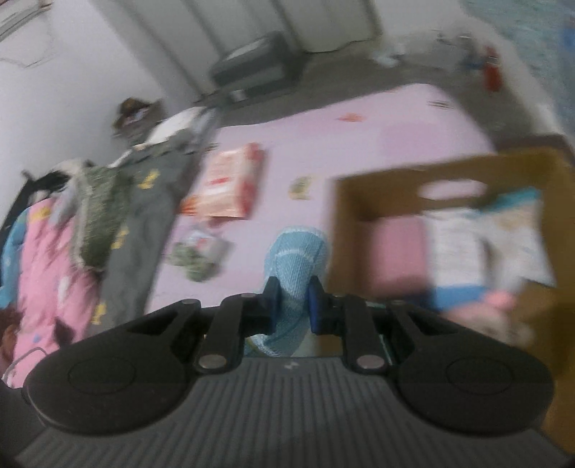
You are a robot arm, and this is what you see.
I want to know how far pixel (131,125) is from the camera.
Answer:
222.5cm.
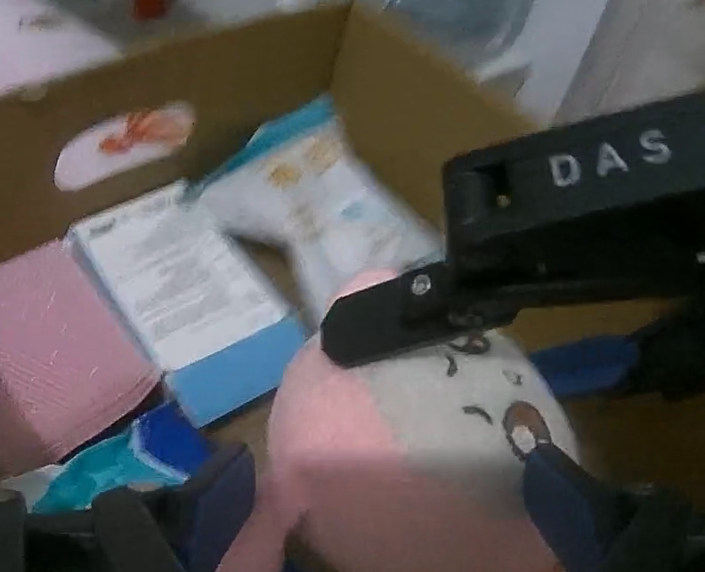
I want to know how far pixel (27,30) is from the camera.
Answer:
48.1cm.
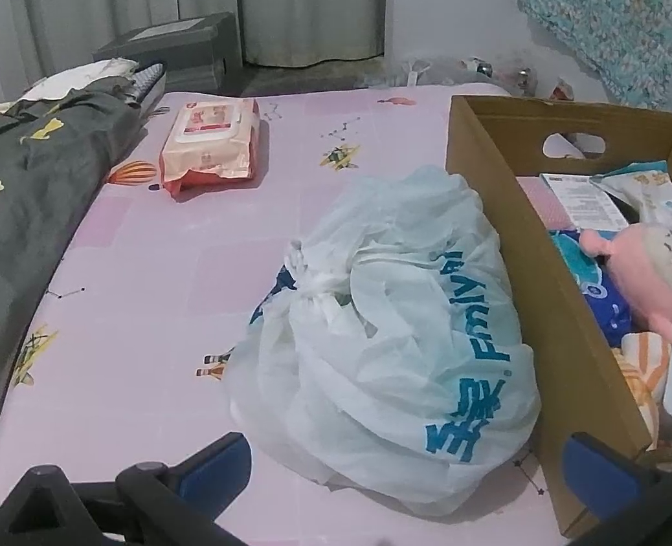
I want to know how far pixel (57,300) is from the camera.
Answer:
41.2cm.
